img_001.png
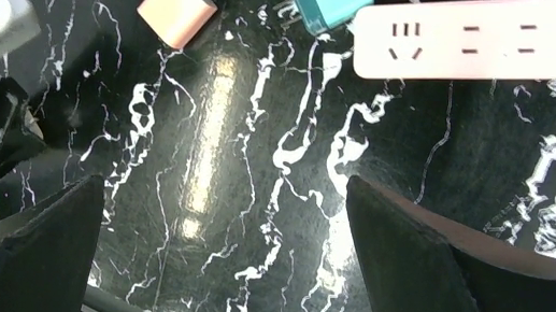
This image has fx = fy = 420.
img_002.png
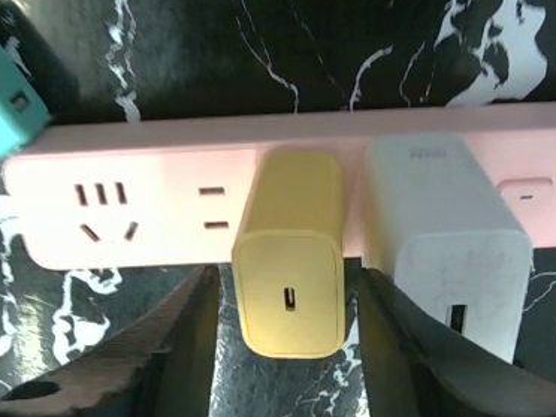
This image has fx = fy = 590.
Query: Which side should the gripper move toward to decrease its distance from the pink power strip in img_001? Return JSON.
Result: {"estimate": "right"}
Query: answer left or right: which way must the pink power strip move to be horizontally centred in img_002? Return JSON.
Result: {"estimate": "right"}
